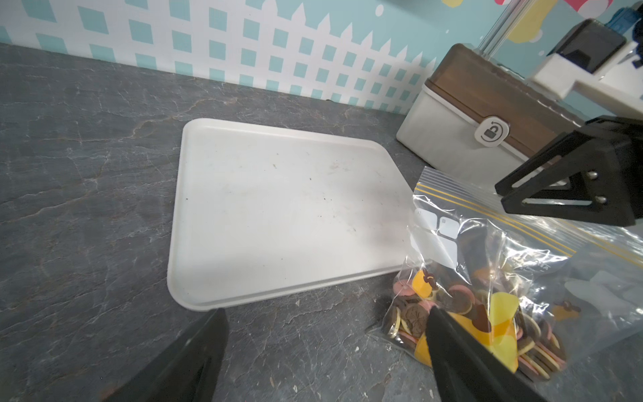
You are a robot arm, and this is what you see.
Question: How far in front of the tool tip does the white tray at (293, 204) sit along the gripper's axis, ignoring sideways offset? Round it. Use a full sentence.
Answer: The axial distance from the jaws to the white tray at (293, 204) is 22 cm.

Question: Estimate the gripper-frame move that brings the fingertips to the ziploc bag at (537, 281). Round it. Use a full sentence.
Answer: The hand-frame displacement from the fingertips to the ziploc bag at (537, 281) is 25 cm right, 12 cm down and 13 cm forward.

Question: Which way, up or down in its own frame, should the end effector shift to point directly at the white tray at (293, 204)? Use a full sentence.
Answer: For pointing at the white tray at (293, 204), the required vertical shift in the gripper's own frame is down.

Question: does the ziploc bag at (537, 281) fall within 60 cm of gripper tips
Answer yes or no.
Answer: Yes

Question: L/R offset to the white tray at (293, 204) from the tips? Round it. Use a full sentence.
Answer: With respect to the gripper tips, the lateral displacement of the white tray at (293, 204) is 4 cm left.

